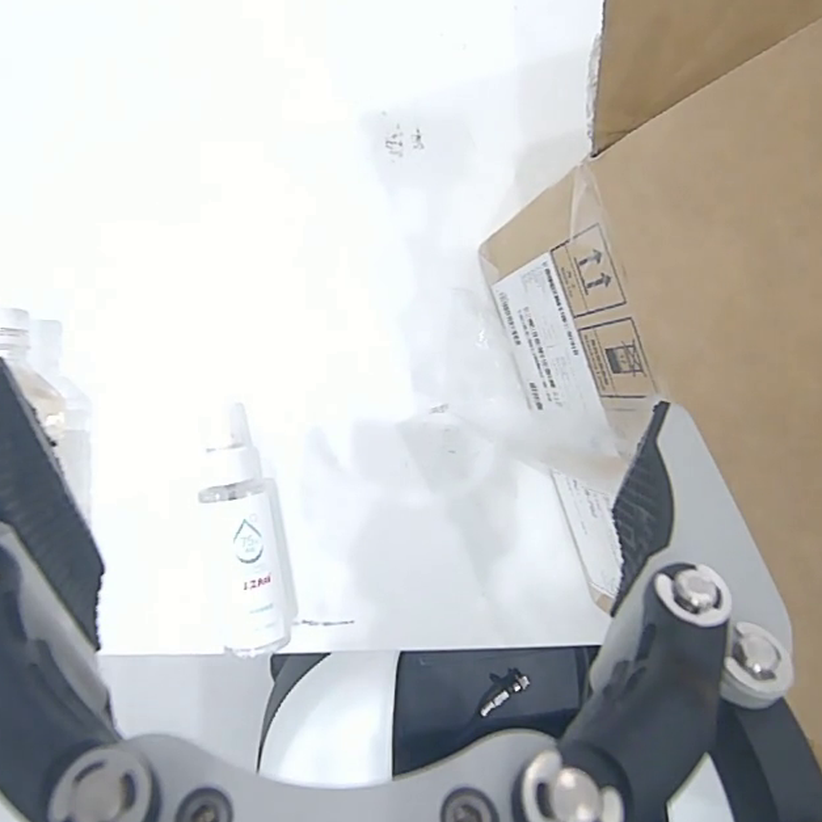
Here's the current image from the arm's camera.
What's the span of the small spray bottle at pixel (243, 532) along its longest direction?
Around 5.3 inches, longest side.

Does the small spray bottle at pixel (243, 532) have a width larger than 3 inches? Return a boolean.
False

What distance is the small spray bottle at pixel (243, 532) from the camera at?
Estimated at 13.2 inches.

